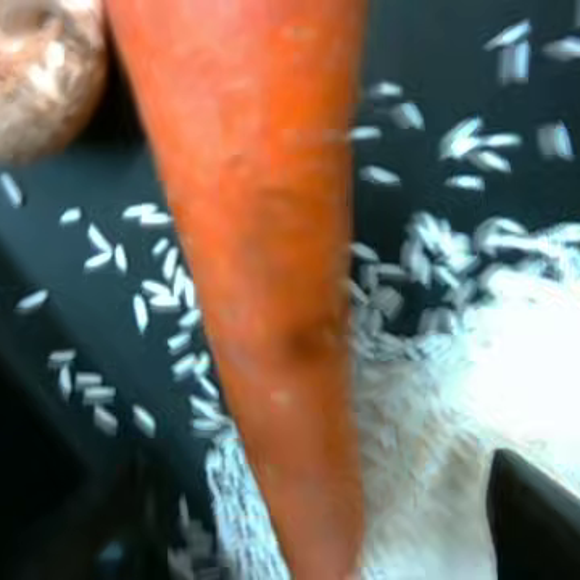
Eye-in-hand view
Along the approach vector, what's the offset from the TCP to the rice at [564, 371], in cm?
Approximately 3.0 centimeters.

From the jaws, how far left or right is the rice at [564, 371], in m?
0.057 meters right, roughly.

